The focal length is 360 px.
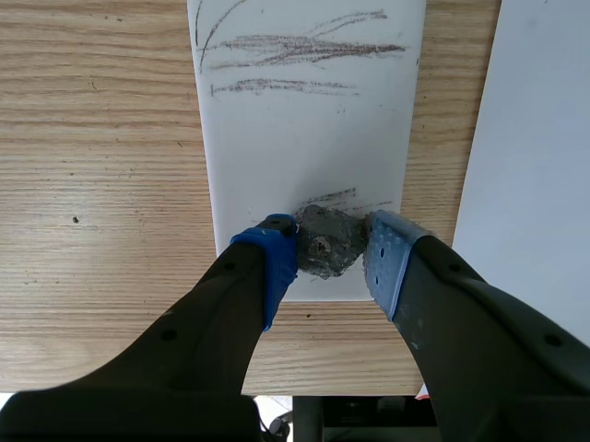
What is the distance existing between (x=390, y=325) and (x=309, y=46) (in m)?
0.11

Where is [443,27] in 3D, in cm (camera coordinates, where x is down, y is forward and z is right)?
(-5.8, 10.4, 4.2)

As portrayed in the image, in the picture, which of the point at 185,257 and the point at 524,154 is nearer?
the point at 524,154

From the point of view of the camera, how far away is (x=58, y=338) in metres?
0.16

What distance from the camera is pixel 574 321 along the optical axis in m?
0.15

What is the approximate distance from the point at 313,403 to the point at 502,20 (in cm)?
46.7

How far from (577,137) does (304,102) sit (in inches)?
3.56

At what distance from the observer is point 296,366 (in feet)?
0.54

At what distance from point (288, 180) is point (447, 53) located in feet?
0.20

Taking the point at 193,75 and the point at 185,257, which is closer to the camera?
the point at 193,75

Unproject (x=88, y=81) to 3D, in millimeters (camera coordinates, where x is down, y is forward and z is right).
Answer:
(-46, 111, -65)

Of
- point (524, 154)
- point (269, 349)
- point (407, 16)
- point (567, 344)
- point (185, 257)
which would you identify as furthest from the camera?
point (269, 349)

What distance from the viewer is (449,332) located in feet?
0.31

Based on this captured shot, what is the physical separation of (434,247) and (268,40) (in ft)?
0.24

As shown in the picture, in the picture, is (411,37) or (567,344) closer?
(567,344)

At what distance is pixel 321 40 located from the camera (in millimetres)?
94

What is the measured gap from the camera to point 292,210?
118 millimetres

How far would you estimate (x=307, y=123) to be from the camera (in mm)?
103

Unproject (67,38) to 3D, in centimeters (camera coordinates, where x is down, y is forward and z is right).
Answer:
(-5.6, 10.6, -6.8)

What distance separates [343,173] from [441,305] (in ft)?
0.15

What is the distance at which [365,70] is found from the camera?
9.7cm

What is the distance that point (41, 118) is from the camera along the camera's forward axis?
0.12 m

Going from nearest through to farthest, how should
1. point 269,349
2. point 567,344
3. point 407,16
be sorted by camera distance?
point 567,344 < point 407,16 < point 269,349
